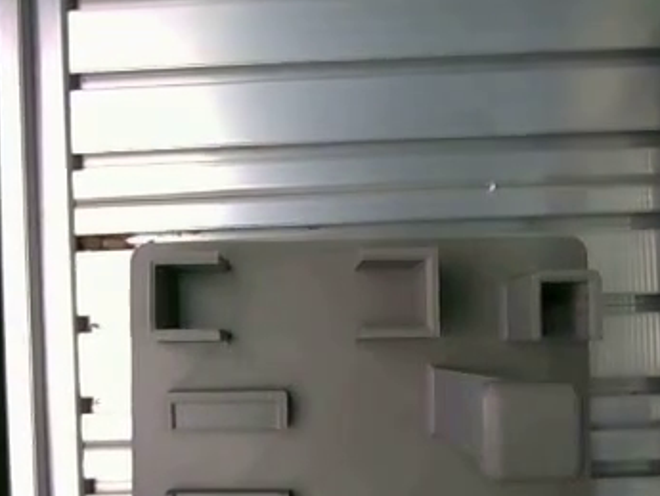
**Question:** What's the depth of the grey tray near x=320, y=360 in this frame?
**Answer:** 0.358 m

**Question:** Tell me the distance from the viewpoint to the surface at x=572, y=297.
**Answer:** 0.342 m

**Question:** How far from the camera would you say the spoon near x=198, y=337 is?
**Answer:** no spoon visible

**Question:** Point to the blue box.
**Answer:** blue box not found

